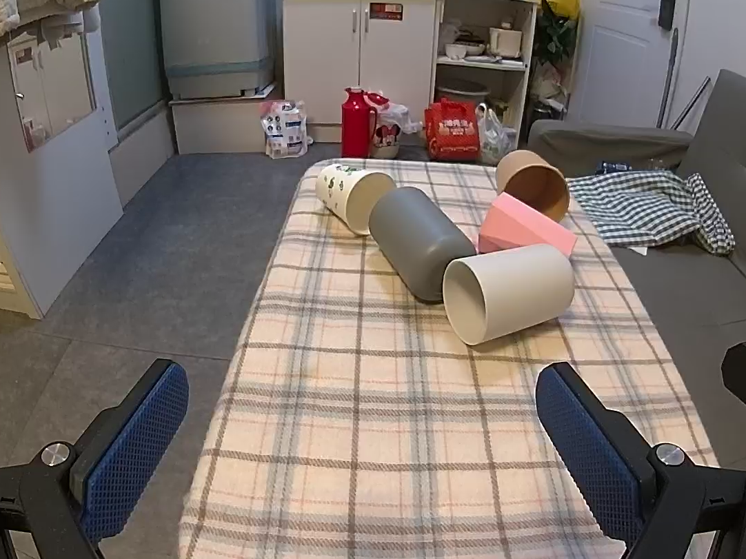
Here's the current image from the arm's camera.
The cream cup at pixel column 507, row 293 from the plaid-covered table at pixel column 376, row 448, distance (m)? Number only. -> 0.151
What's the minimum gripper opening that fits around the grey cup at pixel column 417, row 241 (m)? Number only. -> 0.070
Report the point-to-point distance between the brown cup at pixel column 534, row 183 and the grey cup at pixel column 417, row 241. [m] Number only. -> 0.231
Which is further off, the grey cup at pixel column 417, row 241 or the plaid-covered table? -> grey cup
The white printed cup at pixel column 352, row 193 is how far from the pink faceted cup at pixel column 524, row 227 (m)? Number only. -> 0.181
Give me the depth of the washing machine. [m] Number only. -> 1.584
